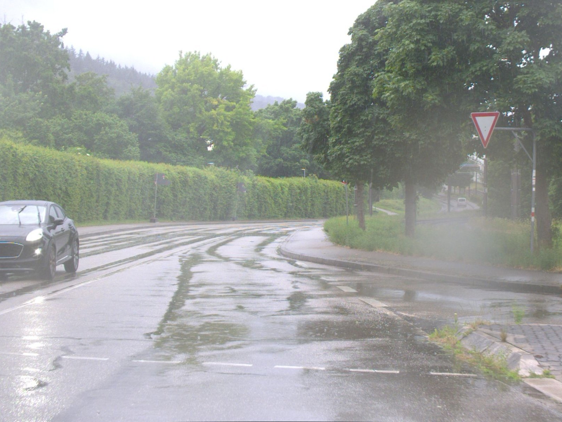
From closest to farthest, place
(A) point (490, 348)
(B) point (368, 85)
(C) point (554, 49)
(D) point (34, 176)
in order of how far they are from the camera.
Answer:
(A) point (490, 348) → (C) point (554, 49) → (B) point (368, 85) → (D) point (34, 176)

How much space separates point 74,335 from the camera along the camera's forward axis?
13.5 m

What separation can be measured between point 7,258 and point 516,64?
38.1 feet

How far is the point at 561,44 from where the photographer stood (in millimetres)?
29394

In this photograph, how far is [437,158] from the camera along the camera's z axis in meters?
36.8

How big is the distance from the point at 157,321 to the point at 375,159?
73.7 feet

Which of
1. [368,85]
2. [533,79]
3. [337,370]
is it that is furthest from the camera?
[368,85]

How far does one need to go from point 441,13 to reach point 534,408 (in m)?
18.4

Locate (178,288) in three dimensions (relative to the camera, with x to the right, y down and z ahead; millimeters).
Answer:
(-1733, 1316, 20437)

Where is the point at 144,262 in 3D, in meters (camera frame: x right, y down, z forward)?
(-3.23, 1.22, 28.56)

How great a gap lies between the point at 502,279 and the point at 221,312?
874cm

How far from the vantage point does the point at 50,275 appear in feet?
77.3

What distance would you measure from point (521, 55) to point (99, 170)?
156 feet

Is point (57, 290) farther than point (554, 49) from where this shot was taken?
No

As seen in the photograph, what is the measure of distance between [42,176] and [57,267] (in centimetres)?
3581

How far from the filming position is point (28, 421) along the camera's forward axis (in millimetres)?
8306

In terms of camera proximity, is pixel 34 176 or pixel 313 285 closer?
pixel 313 285

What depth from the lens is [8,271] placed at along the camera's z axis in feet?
74.4

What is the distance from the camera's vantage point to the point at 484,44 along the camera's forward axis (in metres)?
25.7

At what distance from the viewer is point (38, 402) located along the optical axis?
9035 mm

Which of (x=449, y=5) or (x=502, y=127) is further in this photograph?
(x=449, y=5)

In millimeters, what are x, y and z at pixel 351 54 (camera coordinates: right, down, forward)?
(2228, -4944, 38254)

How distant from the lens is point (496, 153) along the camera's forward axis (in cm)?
2920
